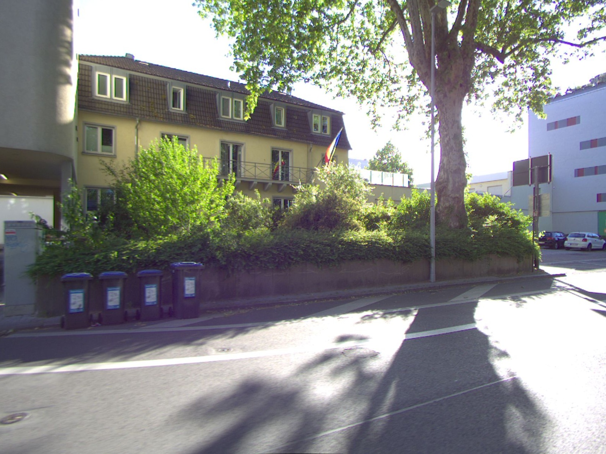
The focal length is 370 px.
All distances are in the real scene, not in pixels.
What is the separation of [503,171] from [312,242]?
37.7 metres

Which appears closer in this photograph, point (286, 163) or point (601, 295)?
point (601, 295)

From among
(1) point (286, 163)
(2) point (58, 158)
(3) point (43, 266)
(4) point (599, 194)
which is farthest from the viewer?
(4) point (599, 194)

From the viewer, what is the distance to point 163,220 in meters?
9.77

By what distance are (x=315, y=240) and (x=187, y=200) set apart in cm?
370

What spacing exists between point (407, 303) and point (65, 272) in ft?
23.8

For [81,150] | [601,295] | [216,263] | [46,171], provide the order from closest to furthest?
1. [216,263]
2. [601,295]
3. [46,171]
4. [81,150]

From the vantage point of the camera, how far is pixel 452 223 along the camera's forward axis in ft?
49.6

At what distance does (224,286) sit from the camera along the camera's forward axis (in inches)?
348

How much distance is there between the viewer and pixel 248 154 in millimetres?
24467

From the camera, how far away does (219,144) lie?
2355 centimetres

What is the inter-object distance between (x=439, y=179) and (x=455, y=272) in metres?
4.03

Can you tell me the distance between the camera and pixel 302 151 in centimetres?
2662

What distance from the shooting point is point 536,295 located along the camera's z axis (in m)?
9.49

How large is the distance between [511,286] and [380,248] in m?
4.09

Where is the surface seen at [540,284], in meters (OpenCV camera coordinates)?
(7.46, 1.73, 11.71)

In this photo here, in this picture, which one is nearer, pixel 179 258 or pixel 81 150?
pixel 179 258

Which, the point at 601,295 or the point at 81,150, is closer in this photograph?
the point at 601,295

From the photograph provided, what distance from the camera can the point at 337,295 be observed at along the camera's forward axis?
9.80 meters

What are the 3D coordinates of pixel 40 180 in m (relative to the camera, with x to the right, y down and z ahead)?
(-11.01, -1.87, 15.65)

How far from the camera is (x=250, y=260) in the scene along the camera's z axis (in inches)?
362

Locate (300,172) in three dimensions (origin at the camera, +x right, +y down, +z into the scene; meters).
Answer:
(-0.20, -3.70, 26.44)

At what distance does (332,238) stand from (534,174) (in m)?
11.8
